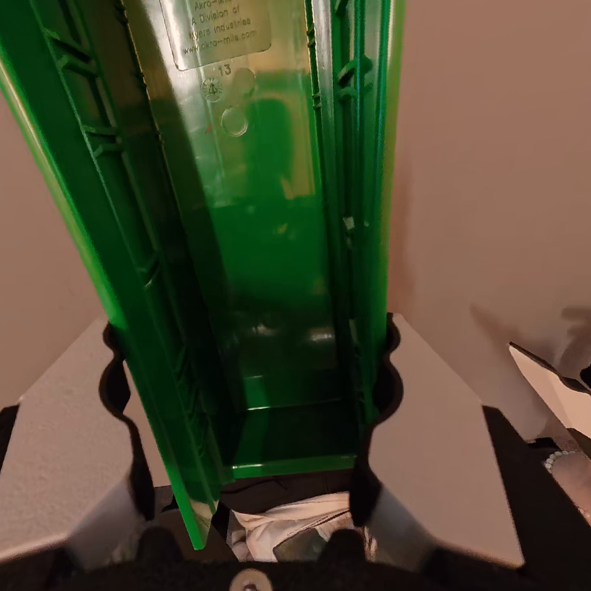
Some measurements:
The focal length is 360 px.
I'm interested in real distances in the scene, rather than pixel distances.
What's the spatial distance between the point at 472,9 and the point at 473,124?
In the real scene, the point at 472,9 and the point at 473,124 are separated by 6.3 cm, point to point.
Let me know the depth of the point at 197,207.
The camera is separated from the point at 197,207 by 17.8 cm.
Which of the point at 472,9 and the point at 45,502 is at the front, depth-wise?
Of the point at 472,9 and the point at 45,502, the shallower in depth is the point at 45,502.
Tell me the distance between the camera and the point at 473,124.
The point at 473,124 has a depth from the camera of 28.7 cm.
